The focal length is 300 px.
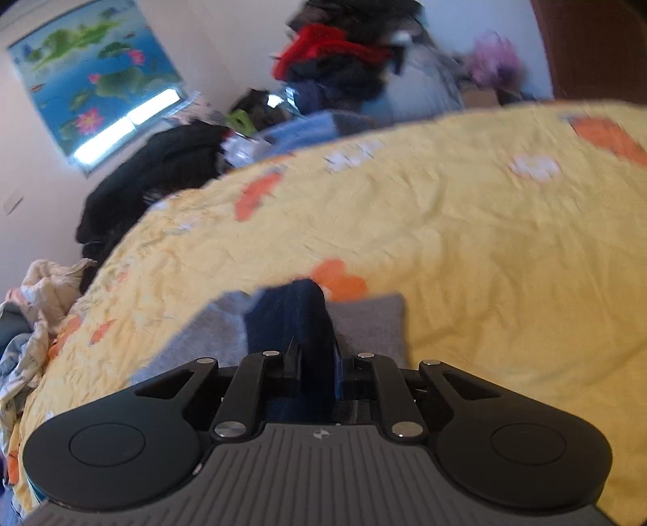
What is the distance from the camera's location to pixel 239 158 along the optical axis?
0.825 m

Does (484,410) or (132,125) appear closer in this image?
(484,410)

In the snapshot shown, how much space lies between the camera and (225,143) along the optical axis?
0.847 m

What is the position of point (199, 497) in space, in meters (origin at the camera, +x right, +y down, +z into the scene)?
(-0.020, 0.038, 0.037)

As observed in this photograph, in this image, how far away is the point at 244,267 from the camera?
371 millimetres

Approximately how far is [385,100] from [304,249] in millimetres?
1434

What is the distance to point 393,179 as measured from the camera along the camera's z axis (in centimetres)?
35.2

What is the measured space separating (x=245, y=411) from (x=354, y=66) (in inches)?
63.79

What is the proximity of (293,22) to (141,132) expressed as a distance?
57.03 inches

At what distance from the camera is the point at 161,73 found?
1.916 metres

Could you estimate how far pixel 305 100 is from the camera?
4.544 feet

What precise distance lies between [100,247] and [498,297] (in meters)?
1.136

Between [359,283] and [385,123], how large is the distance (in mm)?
1468

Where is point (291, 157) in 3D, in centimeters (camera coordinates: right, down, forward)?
(-6.0, -23.9, 60.1)

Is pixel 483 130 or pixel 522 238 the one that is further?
pixel 483 130

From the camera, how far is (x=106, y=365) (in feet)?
1.164

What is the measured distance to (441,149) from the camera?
1.171 ft

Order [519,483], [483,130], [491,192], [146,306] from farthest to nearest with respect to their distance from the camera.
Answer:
[146,306] > [483,130] > [491,192] > [519,483]

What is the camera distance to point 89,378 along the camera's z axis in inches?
13.74

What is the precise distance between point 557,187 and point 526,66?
1891 mm

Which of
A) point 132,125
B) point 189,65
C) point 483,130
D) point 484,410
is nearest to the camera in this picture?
point 484,410

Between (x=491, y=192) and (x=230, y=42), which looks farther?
(x=230, y=42)

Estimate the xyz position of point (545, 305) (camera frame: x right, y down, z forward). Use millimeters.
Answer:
(149, 23, 157)
